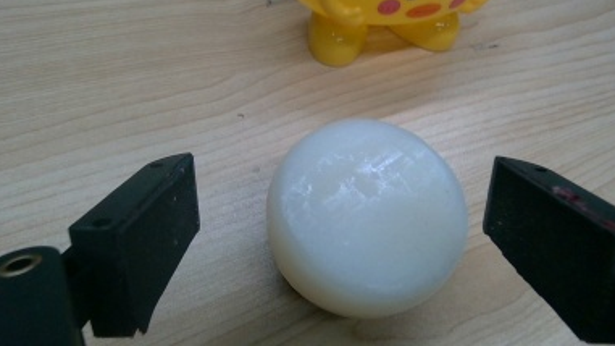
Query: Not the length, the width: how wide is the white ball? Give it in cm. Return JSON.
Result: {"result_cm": 6.4}
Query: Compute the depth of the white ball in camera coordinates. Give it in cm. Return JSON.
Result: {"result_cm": 10.5}
